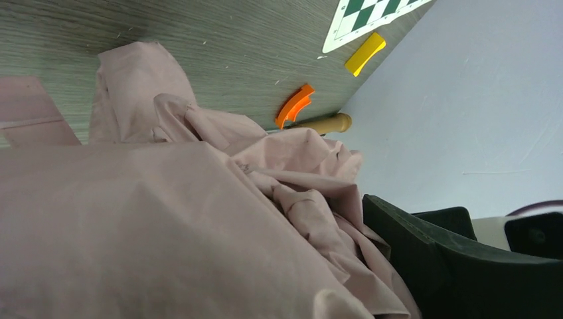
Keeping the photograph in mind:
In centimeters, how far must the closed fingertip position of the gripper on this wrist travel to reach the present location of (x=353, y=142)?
63.7

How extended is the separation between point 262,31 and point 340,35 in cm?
16.8

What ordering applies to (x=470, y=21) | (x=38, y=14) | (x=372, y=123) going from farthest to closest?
(x=372, y=123), (x=470, y=21), (x=38, y=14)

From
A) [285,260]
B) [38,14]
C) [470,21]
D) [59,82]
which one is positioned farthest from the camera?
[470,21]

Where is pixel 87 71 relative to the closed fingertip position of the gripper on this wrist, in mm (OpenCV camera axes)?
(-140, -84, 61)

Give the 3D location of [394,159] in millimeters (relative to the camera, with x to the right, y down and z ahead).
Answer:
(280, 0, 706)

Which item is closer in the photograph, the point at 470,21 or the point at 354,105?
the point at 470,21

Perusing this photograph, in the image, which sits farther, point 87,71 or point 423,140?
point 423,140

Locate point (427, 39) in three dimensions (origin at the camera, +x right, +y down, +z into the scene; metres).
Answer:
(0.323, -0.265, 0.627)

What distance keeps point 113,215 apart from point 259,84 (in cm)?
34.0

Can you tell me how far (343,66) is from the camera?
0.527 m

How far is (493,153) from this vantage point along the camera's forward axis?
23.54 inches

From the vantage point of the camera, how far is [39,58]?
0.182m

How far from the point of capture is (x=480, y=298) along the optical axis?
0.198 feet

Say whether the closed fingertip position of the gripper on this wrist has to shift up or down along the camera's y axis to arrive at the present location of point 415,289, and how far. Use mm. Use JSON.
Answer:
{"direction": "down", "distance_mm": 22}

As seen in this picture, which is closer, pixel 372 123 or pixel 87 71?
pixel 87 71

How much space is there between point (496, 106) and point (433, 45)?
0.182 m

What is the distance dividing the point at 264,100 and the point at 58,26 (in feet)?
0.895

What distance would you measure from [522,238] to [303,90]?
355 millimetres

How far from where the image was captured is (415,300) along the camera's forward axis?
0.283 feet

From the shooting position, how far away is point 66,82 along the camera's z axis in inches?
8.09

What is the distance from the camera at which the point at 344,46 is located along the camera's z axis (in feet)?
1.530

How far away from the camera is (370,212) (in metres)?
0.127

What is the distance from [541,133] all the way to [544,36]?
18.1 centimetres

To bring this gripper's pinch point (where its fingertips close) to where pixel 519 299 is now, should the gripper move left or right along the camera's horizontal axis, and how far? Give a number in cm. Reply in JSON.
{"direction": "right", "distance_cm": 4.8}

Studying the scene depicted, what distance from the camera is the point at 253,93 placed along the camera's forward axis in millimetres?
390

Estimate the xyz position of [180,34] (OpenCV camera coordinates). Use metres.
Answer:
(-0.085, -0.105, 0.239)
